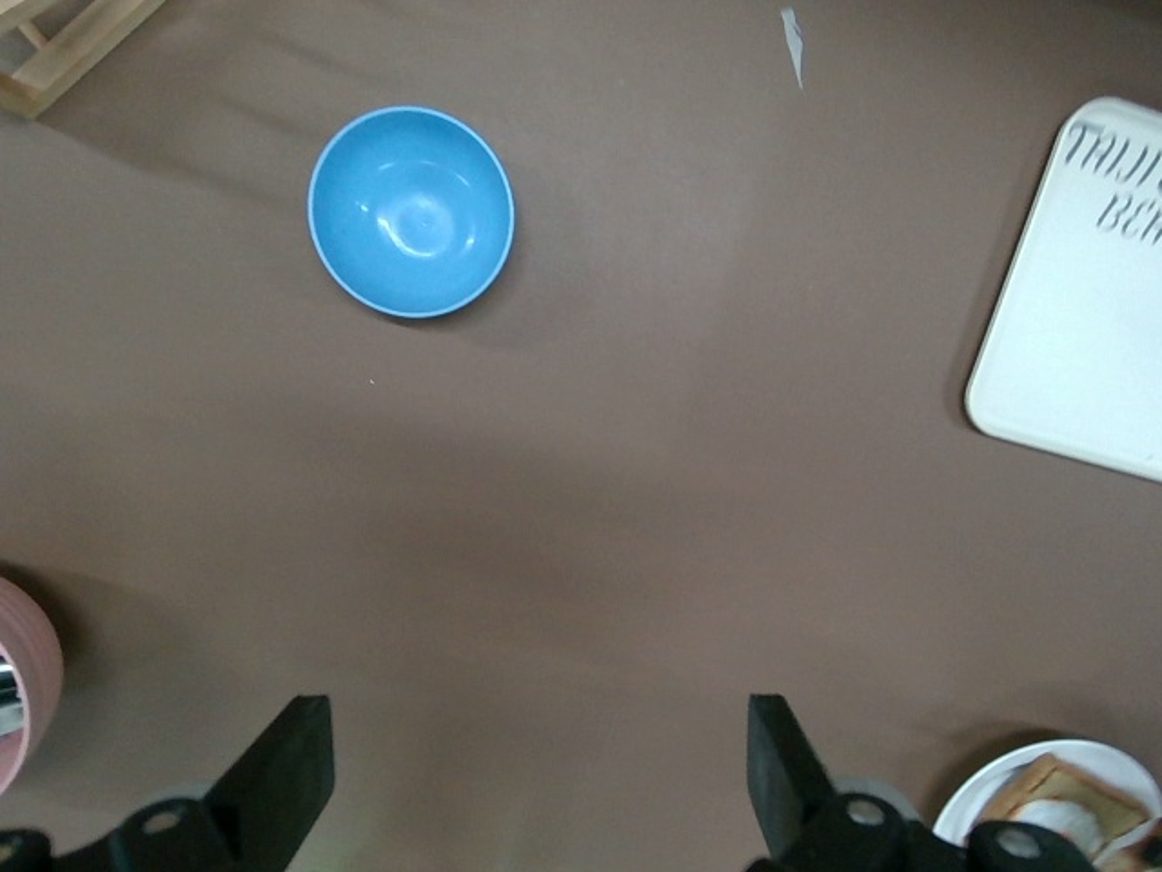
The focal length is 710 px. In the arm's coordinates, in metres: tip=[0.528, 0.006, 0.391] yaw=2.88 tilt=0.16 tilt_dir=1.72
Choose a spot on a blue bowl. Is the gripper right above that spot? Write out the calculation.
Blue bowl: pixel (409, 204)
Where the gripper would land: (540, 406)
Gap right in the image ≈ -0.088 m
Gap up in the image ≈ 0.151 m
Image right, in the arm's axes = (cos(yaw), sin(yaw)) = (cos(2.88), sin(2.88)) = (-0.966, 0.259)
Image up, in the arm's axes = (-sin(yaw), cos(yaw)) = (-0.259, -0.966)
Move = gap right × image right + gap up × image up = -0.088 × (-0.966, 0.259) + 0.151 × (-0.259, -0.966) = (0.046, -0.169) m
New position = tip + move = (0.528, 0.006) + (0.046, -0.169) = (0.574, -0.163) m
Length of the move = √(0.046² + (-0.169)²) = 0.175 m
Lined up (within 0.02 m)? 0.175 ≥ 0.02, so no
